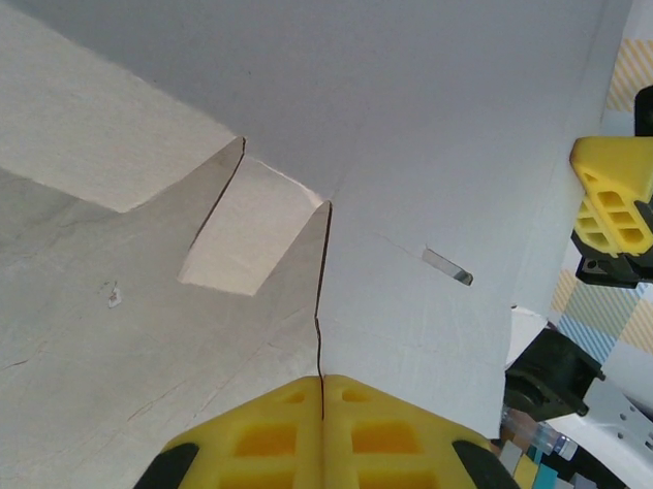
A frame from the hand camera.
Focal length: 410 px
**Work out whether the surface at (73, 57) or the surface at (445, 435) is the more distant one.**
The surface at (73, 57).

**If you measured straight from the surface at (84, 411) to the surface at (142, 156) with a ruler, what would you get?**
12 cm.

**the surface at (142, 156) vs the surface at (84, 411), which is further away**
The surface at (84, 411).

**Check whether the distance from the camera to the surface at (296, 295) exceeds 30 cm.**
No.

